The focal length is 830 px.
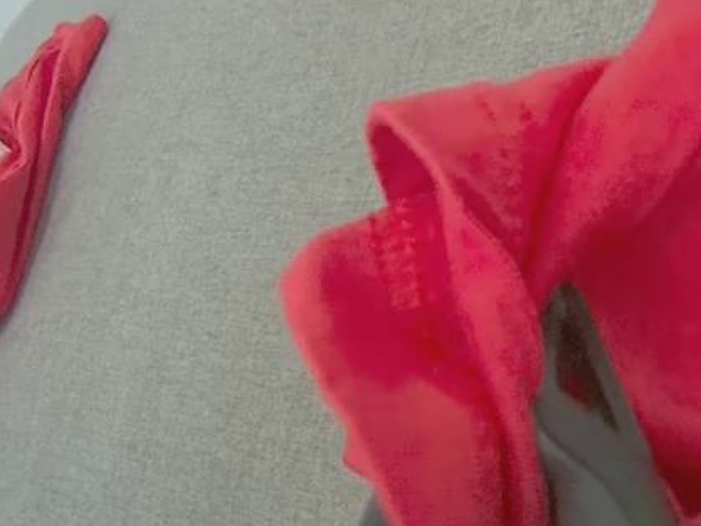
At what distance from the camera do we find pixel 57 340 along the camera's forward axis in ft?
1.37

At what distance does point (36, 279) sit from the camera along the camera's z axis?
459 millimetres

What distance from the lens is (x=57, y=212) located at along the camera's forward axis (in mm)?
467

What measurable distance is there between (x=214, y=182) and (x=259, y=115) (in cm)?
3.3

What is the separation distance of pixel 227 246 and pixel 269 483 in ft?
0.32

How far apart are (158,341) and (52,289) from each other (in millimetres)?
115

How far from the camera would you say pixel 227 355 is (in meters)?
0.31

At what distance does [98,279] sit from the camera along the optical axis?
1.325ft

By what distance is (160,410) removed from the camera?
0.33 meters

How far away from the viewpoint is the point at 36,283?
18.01 inches

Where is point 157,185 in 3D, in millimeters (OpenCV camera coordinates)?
(-81, -33, 390)

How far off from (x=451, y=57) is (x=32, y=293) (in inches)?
10.87

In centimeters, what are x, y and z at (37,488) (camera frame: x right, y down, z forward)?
(-13.2, 9.8, 39.4)

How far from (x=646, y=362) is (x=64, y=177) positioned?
38.5 cm

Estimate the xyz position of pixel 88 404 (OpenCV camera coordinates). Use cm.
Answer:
(-10.6, 5.9, 37.7)

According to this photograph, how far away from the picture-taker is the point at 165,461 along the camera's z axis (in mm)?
320

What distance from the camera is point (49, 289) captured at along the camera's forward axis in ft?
1.45
